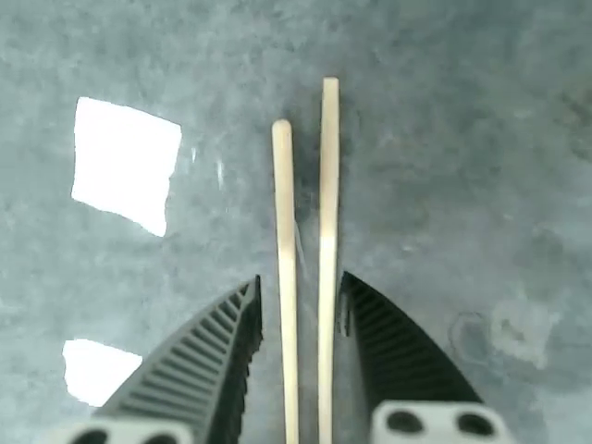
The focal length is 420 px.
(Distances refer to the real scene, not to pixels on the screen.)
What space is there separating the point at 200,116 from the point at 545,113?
0.338 feet

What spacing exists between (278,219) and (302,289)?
3.0 cm

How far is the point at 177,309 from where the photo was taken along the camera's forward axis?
0.156 metres

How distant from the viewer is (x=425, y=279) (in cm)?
15.2

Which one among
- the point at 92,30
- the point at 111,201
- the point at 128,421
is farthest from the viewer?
the point at 111,201

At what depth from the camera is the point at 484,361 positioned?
0.171 meters

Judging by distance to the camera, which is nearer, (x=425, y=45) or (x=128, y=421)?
(x=128, y=421)

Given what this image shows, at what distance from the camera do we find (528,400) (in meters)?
0.183

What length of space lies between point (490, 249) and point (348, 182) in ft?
0.188

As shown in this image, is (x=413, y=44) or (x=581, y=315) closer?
(x=413, y=44)

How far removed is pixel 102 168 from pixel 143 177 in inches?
0.50

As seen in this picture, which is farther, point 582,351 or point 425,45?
point 582,351

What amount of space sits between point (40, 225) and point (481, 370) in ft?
0.578

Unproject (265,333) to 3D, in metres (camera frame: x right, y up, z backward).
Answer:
(-0.012, -0.043, -0.163)

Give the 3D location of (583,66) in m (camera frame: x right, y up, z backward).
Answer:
(0.083, 0.045, -0.119)

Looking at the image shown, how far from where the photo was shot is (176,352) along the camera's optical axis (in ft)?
0.309

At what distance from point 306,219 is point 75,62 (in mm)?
82

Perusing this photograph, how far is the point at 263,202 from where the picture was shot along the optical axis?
5.39 inches

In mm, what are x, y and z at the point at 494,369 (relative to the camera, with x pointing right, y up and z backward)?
(83, -61, -173)

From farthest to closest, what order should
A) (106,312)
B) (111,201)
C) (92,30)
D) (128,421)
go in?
(106,312), (111,201), (92,30), (128,421)

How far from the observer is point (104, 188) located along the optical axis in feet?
0.439

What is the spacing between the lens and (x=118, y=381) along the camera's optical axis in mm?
173

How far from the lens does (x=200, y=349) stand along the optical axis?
0.096m
